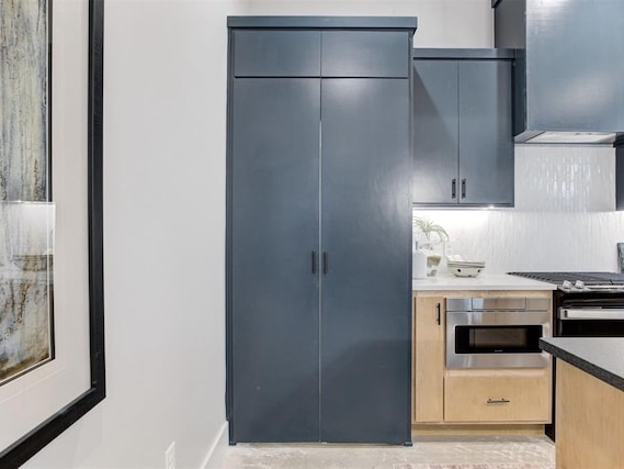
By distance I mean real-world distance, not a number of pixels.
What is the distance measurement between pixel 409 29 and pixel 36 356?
89.6 inches

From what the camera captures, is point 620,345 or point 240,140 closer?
point 620,345

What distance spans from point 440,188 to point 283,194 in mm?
1050

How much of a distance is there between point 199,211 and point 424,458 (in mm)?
1754

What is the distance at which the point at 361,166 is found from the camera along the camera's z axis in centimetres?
233

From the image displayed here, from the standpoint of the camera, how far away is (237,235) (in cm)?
236

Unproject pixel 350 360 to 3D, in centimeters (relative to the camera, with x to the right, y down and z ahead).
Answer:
(21, 69, 235)

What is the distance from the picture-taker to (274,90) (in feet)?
7.69

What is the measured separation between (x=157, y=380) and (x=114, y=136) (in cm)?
80

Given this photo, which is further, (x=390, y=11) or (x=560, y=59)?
(x=390, y=11)

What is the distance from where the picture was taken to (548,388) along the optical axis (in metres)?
2.40

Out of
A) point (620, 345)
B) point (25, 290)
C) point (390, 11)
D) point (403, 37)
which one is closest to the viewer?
point (25, 290)

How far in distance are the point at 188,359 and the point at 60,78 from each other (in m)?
1.20

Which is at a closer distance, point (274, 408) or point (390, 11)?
point (274, 408)

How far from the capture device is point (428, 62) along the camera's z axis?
2703mm

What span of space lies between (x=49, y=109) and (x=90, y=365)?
558 mm

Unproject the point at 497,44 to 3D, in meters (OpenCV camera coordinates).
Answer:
(1.28, -1.31, 2.94)

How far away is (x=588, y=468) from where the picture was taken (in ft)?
3.15

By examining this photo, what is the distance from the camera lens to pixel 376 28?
2.31 metres

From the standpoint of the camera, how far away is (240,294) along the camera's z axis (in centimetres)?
236

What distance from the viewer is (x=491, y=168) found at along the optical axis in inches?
107

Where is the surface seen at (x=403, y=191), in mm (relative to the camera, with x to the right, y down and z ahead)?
(496, -233, 2322)

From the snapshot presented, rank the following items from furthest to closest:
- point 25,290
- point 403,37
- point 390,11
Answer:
point 390,11 → point 403,37 → point 25,290
